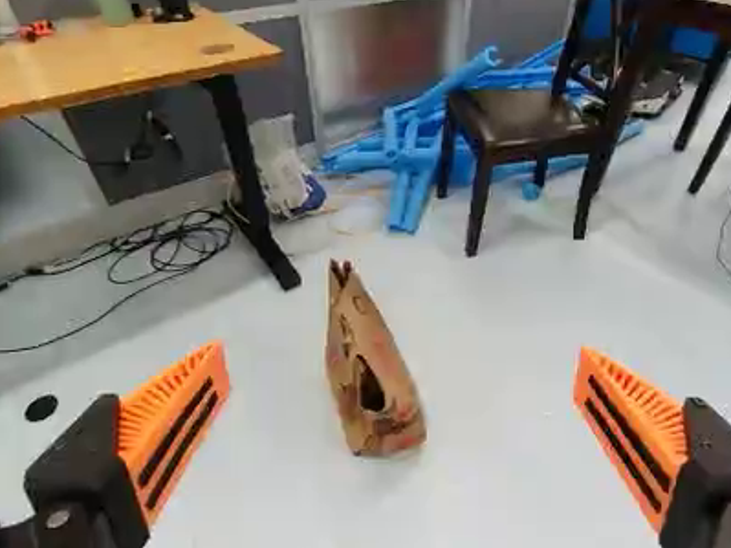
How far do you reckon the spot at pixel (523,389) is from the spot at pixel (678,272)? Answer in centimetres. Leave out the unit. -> 77
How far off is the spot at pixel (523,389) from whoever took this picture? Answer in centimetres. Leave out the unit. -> 111
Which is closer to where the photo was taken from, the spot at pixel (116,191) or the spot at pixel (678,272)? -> spot at pixel (678,272)
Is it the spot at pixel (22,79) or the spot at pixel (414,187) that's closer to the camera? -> spot at pixel (22,79)
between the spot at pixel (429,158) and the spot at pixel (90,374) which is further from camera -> spot at pixel (429,158)
